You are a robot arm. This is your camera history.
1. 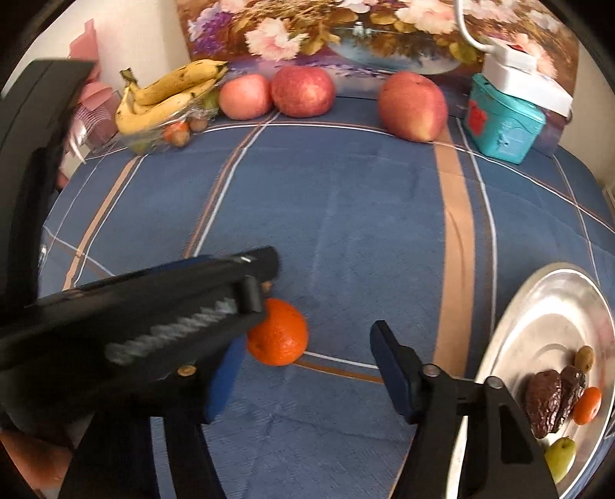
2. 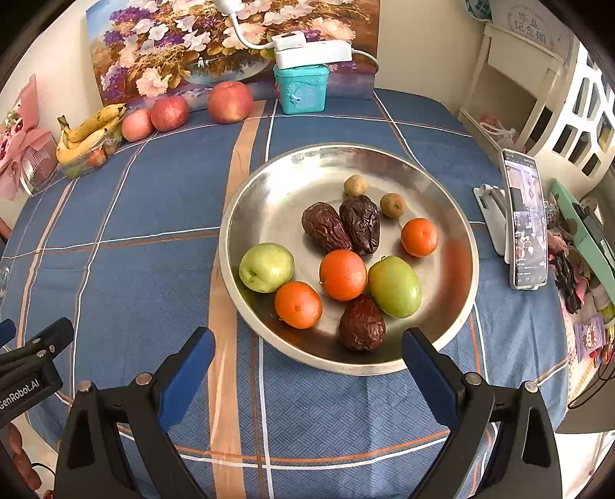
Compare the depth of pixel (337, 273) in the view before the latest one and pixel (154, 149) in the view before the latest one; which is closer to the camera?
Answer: pixel (337, 273) in the view before the latest one
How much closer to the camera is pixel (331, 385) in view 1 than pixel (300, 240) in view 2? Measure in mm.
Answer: 90 mm
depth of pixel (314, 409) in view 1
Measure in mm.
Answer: approx. 122 mm
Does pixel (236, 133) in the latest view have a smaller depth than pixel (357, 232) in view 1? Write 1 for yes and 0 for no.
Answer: 0
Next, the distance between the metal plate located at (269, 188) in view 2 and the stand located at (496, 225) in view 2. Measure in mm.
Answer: approx. 277 mm
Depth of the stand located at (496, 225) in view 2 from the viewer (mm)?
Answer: approx. 222 mm
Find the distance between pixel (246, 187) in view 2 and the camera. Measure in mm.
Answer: approx. 207 mm
